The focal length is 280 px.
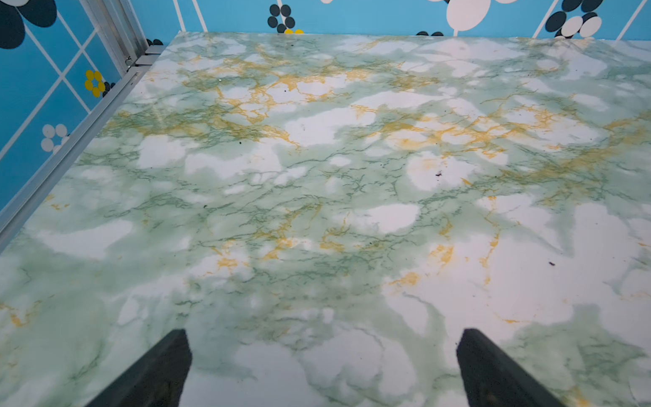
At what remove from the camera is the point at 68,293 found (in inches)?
6.92

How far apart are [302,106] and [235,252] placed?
165 mm

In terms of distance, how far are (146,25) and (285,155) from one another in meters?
0.333

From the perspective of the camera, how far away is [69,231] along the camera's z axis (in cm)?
20.1

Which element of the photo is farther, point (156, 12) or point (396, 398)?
point (156, 12)

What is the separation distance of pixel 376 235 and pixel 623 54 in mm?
449

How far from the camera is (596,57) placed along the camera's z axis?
369 mm

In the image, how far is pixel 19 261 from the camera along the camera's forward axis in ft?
0.617

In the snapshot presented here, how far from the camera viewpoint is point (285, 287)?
0.597 ft

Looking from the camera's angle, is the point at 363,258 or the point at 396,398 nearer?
the point at 396,398

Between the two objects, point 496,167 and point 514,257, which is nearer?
point 514,257

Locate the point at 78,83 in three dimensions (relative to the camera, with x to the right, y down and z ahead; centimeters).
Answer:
(-28.2, -12.9, 30.5)

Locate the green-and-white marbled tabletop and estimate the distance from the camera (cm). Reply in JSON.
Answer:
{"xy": [337, 167], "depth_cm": 24.2}

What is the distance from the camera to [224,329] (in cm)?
16.7

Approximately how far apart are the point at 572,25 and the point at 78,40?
0.639 meters

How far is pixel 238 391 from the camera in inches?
5.96

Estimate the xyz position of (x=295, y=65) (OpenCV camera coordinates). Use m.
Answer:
(-0.038, -0.163, 0.343)

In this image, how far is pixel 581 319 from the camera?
17.7cm
